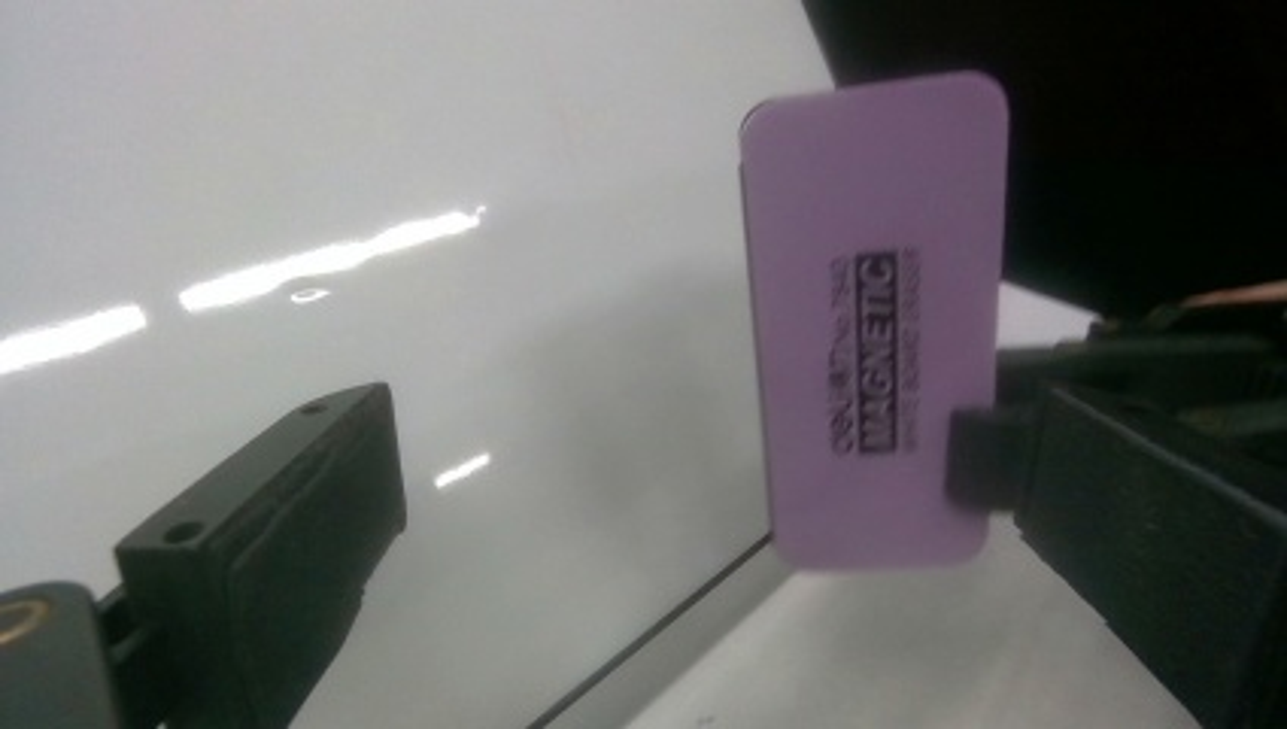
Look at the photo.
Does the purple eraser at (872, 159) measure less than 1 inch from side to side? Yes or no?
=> no
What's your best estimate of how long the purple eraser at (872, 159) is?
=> Roughly 10.5 centimeters at its longest.
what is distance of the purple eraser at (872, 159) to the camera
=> 12.7 centimeters from the camera.
